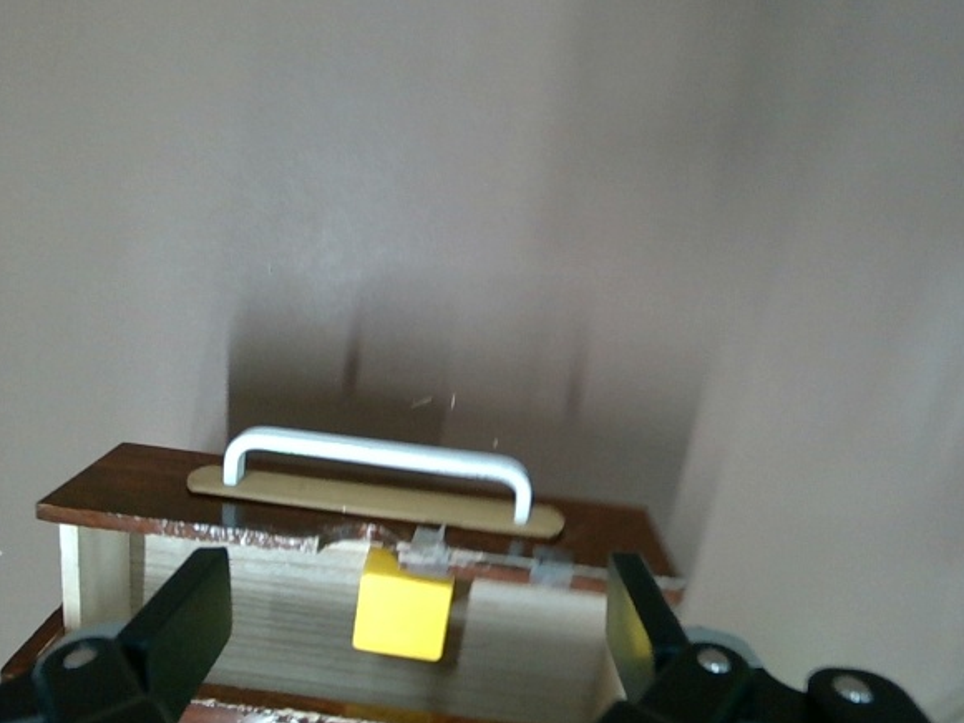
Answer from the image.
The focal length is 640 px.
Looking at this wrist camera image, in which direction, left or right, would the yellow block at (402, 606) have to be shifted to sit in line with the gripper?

Right.

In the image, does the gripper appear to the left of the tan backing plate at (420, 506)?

No.

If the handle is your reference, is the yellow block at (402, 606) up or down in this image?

Down.

